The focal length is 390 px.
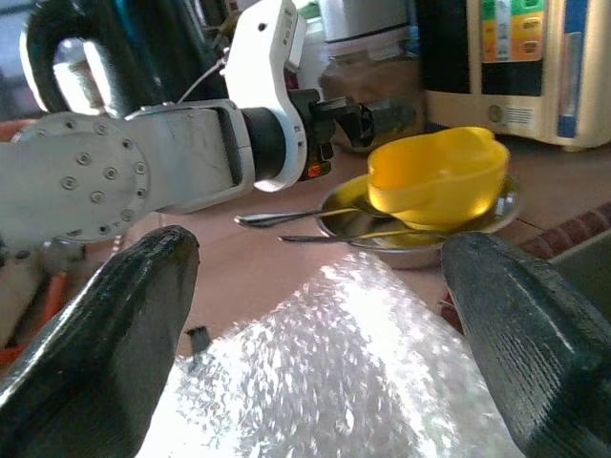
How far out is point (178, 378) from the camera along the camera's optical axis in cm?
21.6

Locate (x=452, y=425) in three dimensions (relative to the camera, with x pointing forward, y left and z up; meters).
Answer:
(0.138, -0.055, -0.073)

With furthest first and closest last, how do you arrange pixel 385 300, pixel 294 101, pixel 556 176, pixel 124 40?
pixel 124 40
pixel 556 176
pixel 294 101
pixel 385 300

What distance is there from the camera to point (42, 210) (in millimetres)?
153

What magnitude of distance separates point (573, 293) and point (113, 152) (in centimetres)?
17.2

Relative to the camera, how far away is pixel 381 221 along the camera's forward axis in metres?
0.34

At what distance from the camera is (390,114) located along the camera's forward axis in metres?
0.27

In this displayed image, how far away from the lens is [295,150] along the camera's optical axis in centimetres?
23.5

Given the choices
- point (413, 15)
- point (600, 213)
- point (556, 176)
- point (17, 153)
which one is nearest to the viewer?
point (17, 153)

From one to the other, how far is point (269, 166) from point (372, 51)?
30.9 centimetres

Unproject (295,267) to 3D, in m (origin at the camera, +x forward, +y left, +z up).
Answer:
(0.331, 0.006, -0.037)

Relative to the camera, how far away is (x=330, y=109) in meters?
0.24

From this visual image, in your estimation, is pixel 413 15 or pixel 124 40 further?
pixel 413 15

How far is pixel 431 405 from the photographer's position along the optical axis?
149mm

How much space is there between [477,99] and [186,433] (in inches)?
16.86

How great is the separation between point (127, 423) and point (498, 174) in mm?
280

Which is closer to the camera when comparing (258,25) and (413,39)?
(258,25)

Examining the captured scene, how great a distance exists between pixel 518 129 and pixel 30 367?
1.466 feet

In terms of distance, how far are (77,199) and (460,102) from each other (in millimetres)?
431

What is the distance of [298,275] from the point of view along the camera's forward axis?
31.9cm

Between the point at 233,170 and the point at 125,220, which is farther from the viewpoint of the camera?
the point at 233,170

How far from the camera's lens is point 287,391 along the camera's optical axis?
7.29 inches

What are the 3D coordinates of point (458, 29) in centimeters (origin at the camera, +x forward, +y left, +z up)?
(41.9, -17.3, 21.6)
